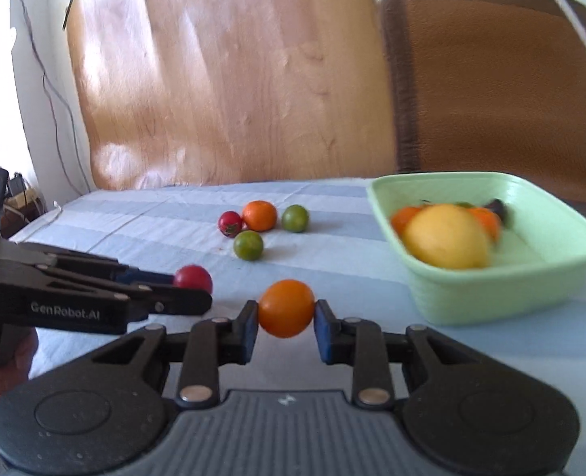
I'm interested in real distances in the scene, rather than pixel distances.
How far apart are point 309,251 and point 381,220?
0.095 metres

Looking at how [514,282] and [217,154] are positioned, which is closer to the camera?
[514,282]

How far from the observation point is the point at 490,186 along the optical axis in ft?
0.861

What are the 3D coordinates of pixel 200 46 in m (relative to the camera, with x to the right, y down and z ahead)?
(-0.161, -0.339, 0.438)

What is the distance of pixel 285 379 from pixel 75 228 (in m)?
0.480

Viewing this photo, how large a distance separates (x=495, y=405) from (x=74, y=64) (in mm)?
945

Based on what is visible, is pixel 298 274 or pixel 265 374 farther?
pixel 298 274

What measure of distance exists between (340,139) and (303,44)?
0.525 feet

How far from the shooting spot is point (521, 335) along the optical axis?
145 millimetres

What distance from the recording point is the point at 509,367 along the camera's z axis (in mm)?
57

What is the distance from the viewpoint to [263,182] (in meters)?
0.518

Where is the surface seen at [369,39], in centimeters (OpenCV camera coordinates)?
(10.9, -27.7, 34.6)

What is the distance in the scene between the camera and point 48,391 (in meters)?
0.043

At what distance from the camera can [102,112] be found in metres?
0.599

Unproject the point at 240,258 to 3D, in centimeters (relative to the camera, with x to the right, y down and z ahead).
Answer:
(-4.8, 1.9, 27.2)

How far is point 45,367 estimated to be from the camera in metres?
0.166

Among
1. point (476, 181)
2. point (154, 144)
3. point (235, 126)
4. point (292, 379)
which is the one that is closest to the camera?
point (292, 379)

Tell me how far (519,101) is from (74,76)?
979mm

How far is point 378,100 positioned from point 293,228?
23.7cm

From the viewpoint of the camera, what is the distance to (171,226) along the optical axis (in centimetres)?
37.5

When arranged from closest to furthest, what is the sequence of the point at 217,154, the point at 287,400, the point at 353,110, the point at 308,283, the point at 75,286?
1. the point at 287,400
2. the point at 75,286
3. the point at 308,283
4. the point at 353,110
5. the point at 217,154

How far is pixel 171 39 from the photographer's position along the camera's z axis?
44.5 centimetres

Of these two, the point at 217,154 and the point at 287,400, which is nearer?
the point at 287,400
